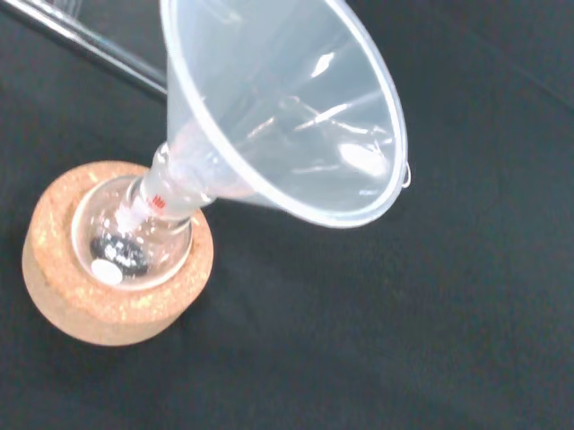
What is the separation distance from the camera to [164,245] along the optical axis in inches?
9.01

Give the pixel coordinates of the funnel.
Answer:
(287, 116)

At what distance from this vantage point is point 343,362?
299mm

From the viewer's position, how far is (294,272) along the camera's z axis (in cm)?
31.1

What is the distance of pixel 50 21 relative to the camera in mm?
307

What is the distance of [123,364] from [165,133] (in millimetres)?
132

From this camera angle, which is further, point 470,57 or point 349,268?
point 470,57

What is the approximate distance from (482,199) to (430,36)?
186 mm

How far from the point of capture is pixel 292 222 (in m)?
0.329

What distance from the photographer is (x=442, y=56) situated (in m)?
0.526

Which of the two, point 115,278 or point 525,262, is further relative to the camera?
point 525,262

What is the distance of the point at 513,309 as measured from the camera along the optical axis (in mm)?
395

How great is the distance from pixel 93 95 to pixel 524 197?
0.359 metres

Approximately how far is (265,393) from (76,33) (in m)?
0.224

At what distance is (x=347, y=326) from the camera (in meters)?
0.312

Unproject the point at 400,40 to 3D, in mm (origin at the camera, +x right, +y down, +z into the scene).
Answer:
(101, -159, 500)

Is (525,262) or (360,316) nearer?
(360,316)

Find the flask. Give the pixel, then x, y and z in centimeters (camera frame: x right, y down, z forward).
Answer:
[134, 237], at (-6.3, 0.9, 22.2)

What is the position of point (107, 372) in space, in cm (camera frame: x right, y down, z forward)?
(-7.8, 6.7, 23.5)
